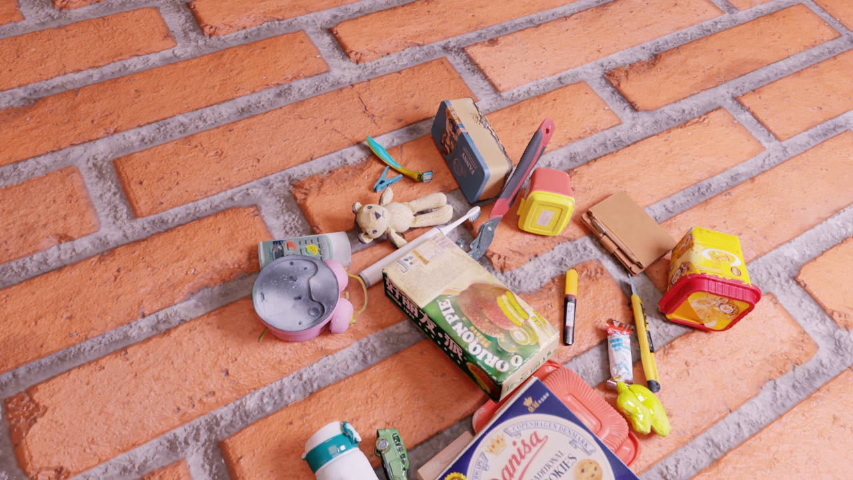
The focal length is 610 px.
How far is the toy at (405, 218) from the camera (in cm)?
93.9
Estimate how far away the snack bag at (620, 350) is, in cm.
87.7
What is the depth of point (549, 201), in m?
0.935
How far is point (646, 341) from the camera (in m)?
0.895
